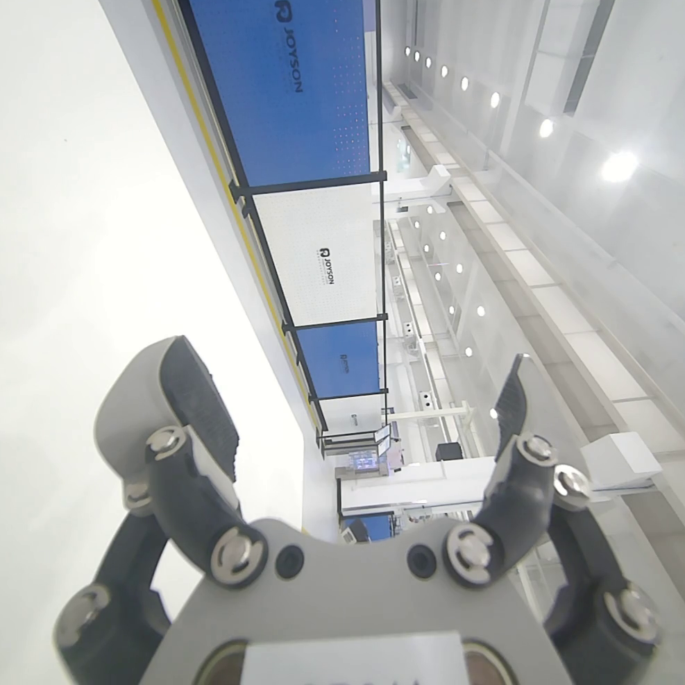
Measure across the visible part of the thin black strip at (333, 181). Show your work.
Real size ≈ 98.2 cm
Endpoints: (239, 192), (386, 175)
Size in pixels = √((386 − 239)² + (192 − 175)²) = 148 px
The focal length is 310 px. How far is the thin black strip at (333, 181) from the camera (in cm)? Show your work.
Depth = focal length × real size ÷ size in pixels = 310 × 98.2 ÷ 148 = 205.7 cm
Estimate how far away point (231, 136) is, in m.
1.905
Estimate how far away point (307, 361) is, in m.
3.246
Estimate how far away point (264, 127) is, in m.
1.879
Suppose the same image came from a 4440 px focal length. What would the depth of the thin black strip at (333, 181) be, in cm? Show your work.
Depth = focal length × real size ÷ size in pixels = 4440 × 98.2 ÷ 148 = 2946.0 cm
